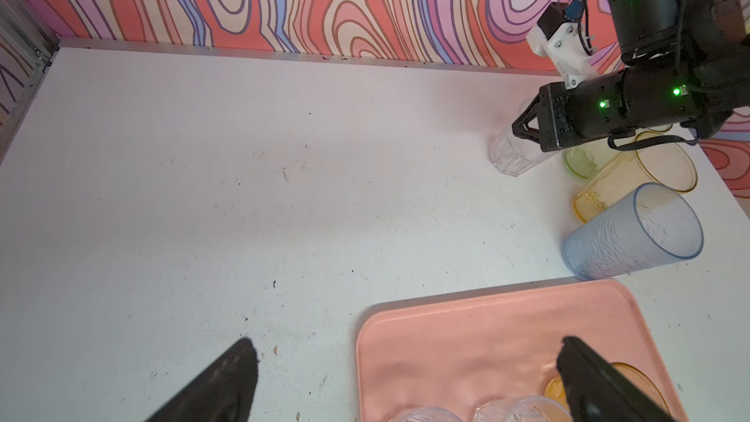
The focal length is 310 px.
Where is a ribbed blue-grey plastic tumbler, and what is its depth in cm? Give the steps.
Position in the image: (632, 229)
Opposite edges: (622, 198), (638, 269)
Apparent size = sqrt((638 - 622)^2 + (269 - 198)^2) = 73 px
True size ≈ 7.8 cm
Distance = focal length * true size / apparent size = 310 * 7.8 / 73 = 33.1 cm
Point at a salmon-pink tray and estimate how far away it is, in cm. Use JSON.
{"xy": [458, 354], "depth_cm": 35.6}
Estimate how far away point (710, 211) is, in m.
0.551
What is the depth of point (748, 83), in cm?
21.6
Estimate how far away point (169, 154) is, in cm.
40.1
